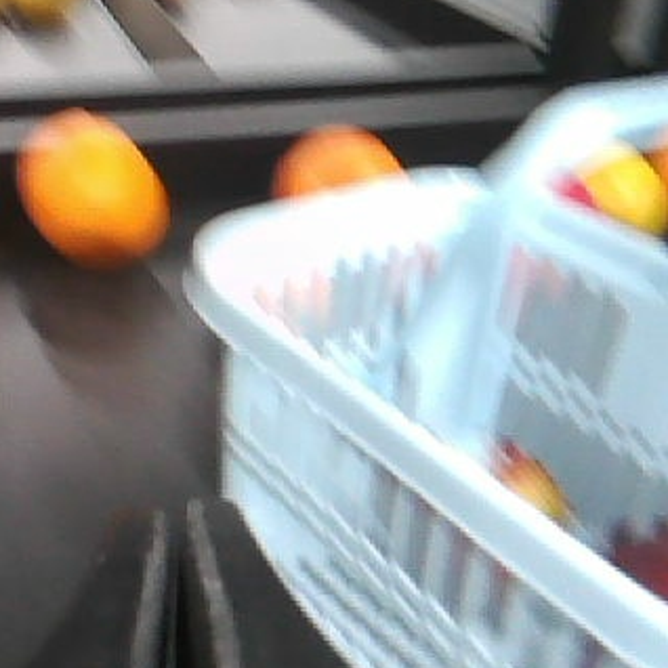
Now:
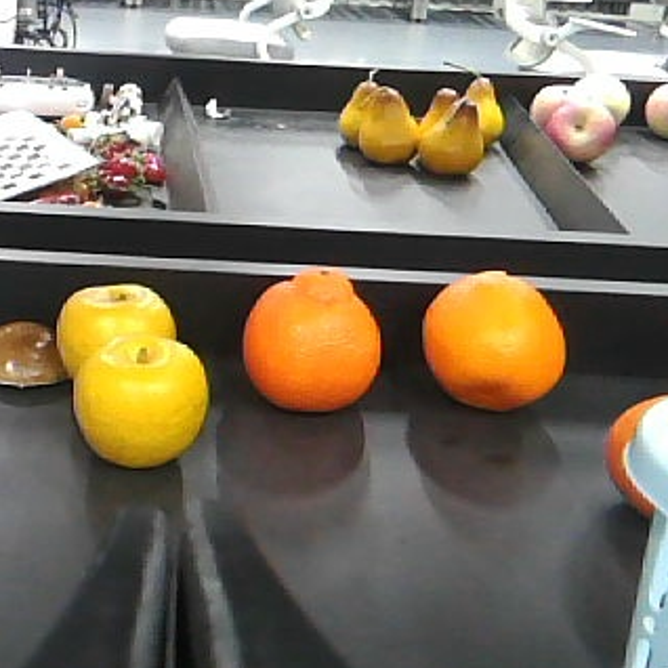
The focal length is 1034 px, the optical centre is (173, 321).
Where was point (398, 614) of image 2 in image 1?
[26, 485]
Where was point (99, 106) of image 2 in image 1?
out of view
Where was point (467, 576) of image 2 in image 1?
[90, 432]
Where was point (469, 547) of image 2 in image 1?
[90, 403]
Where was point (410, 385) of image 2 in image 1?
[23, 250]
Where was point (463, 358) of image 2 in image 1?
[65, 215]
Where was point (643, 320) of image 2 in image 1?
[230, 154]
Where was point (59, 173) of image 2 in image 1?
out of view
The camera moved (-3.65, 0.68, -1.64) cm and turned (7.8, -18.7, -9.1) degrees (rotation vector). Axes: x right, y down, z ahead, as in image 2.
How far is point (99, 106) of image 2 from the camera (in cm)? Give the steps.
Match in image 1: out of view, so can't triangulate
Estimated depth: about 144.1 cm
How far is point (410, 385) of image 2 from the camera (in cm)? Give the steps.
Match in image 1: (23, 250)
Lens distortion: small
With the camera's turn undone = (23, 250) rotated by (-7.8, 18.7, 9.1) degrees = (365, 396)
Parallax in x = 365 - 410 = -45 px
Pixels from centre = 365 - 173 = 192 px
Depth = (focal length * move right - pixels from centre * move ahead) / parallax = (1034 * (-3.65) - 192 * (-1.64)) / (-45) = (-3774.1 - (-314.88)) / (-45) = -3459.22 / (-45) = 76.9 cm
